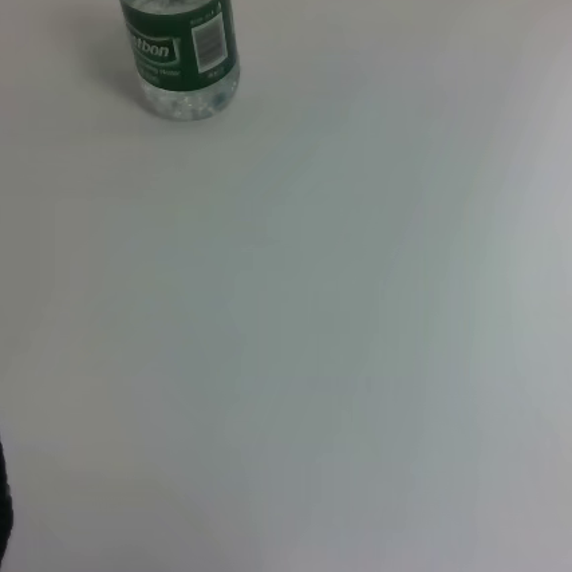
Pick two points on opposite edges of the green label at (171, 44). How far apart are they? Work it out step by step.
Real size ~ 5.7 cm
Edge pixels: (133, 52), (233, 34)
Apparent size = sqrt((233 - 133)**2 + (52 - 34)**2) = 102 px
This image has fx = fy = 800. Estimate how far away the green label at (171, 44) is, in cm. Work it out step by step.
Distance from the camera = focal length * real size / apparent size = 800 * 5.7 / 102 = 44.7 cm
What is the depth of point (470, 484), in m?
0.349
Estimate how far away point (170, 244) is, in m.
0.425
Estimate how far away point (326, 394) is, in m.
0.374
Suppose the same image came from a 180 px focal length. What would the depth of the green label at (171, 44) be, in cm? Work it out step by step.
Distance from the camera = focal length * real size / apparent size = 180 * 5.7 / 102 = 10.1 cm
